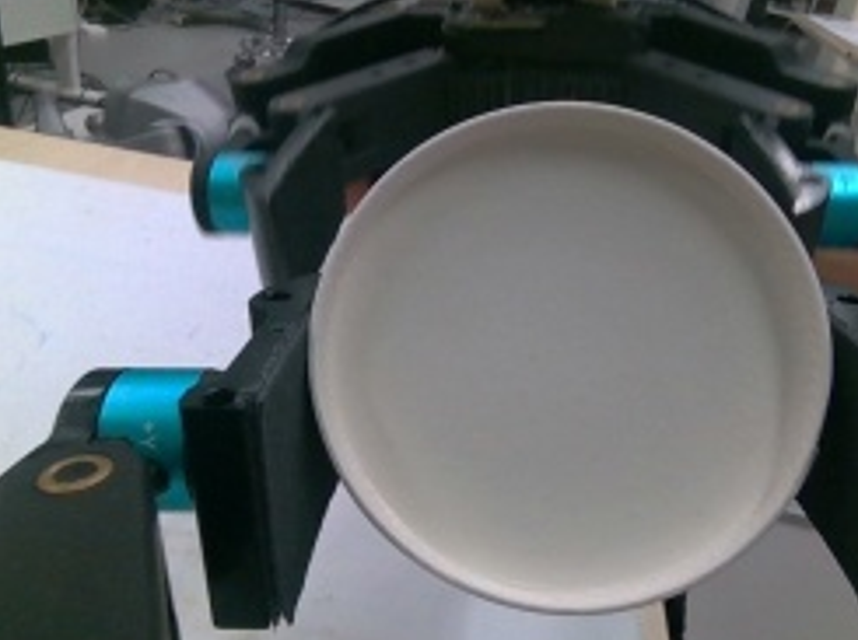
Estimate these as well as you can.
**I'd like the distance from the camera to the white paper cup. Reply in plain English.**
Around 8.9 centimetres.

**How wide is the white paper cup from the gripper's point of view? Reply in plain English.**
Around 5.8 centimetres, I'd say.

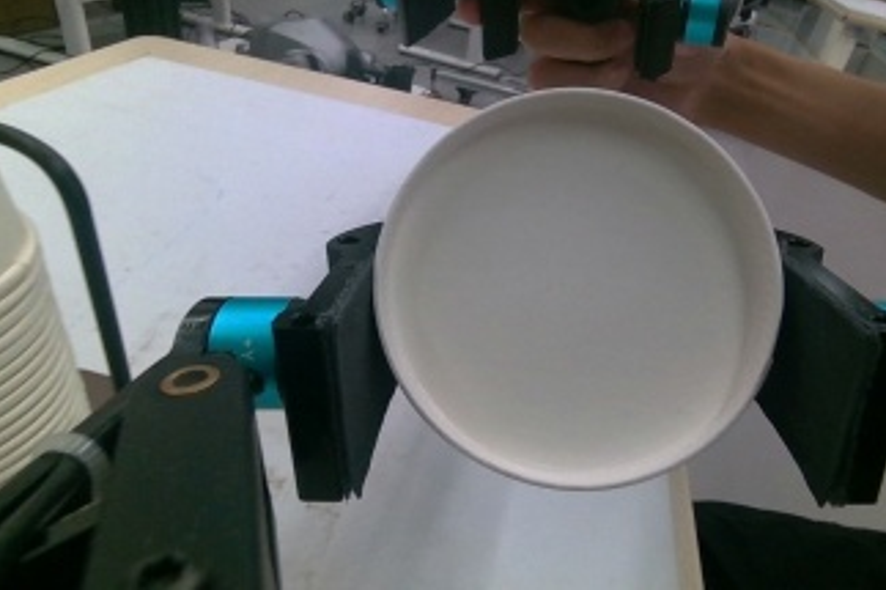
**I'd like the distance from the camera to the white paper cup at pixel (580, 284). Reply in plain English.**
Around 8.8 centimetres.

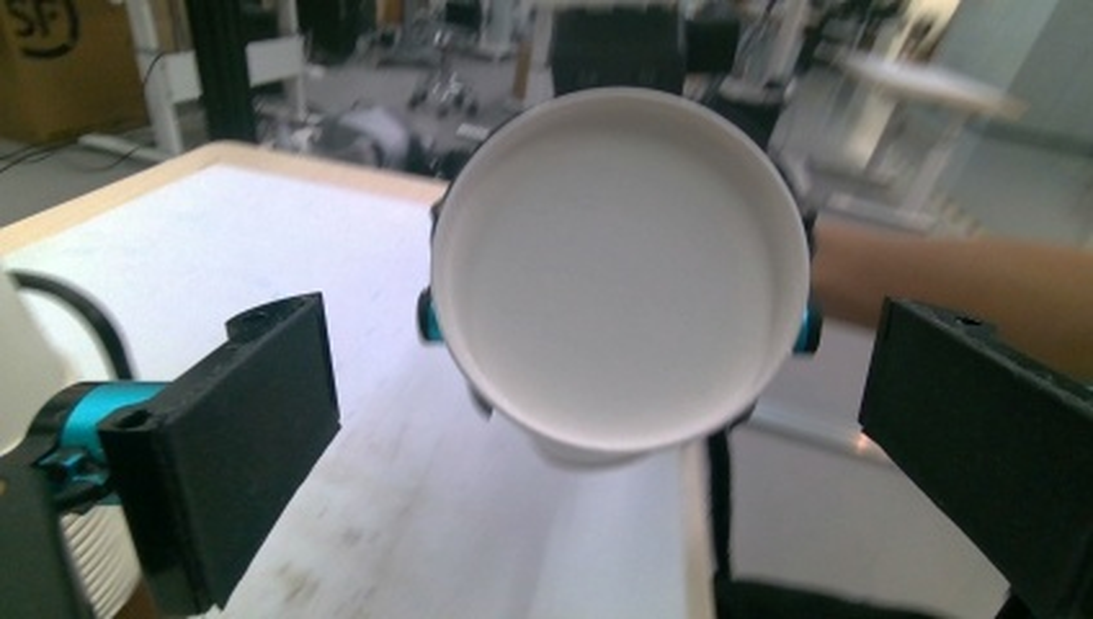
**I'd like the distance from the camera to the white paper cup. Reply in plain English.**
Around 9.4 centimetres.

